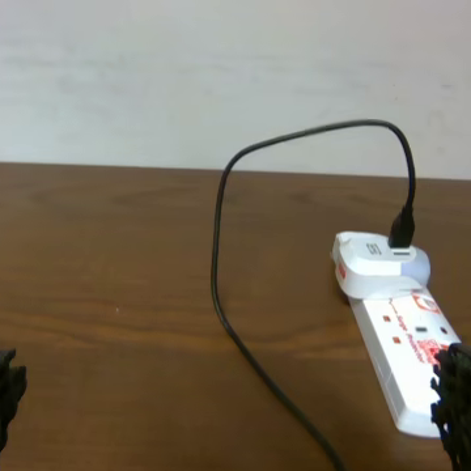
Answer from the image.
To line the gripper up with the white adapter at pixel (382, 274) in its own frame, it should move 5.0 inches right and 3.7 inches down.
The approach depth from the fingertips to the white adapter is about 8.4 inches.
